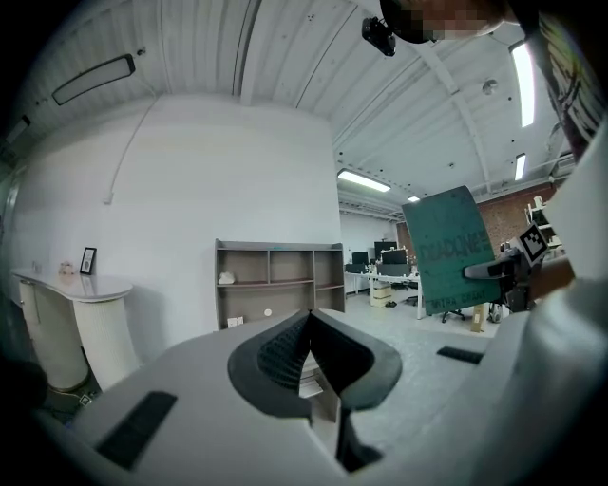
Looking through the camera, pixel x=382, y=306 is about 2916 mm away.
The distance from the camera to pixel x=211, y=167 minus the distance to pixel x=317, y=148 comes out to -417 mm.
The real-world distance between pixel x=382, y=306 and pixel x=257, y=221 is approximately 3303 mm.
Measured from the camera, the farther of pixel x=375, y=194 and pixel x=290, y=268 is pixel x=375, y=194.
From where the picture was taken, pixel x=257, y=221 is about 972 mm away.
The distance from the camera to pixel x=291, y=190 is 1109 mm.
